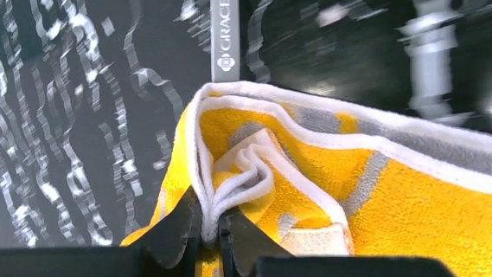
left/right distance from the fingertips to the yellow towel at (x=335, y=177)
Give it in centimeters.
Just about 5.1cm to the right.
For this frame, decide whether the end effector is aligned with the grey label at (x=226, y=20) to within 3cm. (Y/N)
N.
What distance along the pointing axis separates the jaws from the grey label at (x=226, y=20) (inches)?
Around 2.8in forward.
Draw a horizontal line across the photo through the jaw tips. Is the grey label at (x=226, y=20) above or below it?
The grey label at (x=226, y=20) appears above the jaw tips in the photo.
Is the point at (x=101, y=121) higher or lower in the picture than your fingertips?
In the picture, the point at (x=101, y=121) appears higher than the fingertips.
